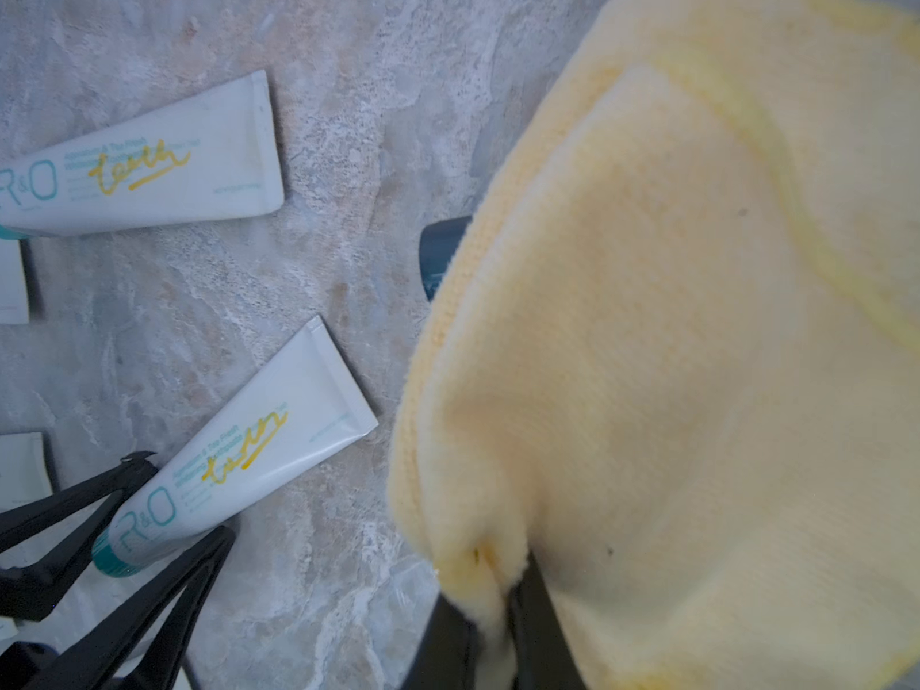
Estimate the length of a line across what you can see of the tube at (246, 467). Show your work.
Actual span ≈ 13.0 cm
Edges: (148, 564), (347, 369)
Apparent span = √((347 − 148)² + (564 − 369)²) = 279 px
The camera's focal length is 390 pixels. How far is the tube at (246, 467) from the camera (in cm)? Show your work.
Depth = focal length × actual span ÷ apparent span = 390 × 13.0 ÷ 279 = 18.2 cm
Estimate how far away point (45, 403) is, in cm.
23.1
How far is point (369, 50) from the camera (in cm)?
14.5
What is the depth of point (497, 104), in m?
0.134
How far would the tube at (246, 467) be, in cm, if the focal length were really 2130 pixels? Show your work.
Depth = focal length × actual span ÷ apparent span = 2130 × 13.0 ÷ 279 = 99.2 cm
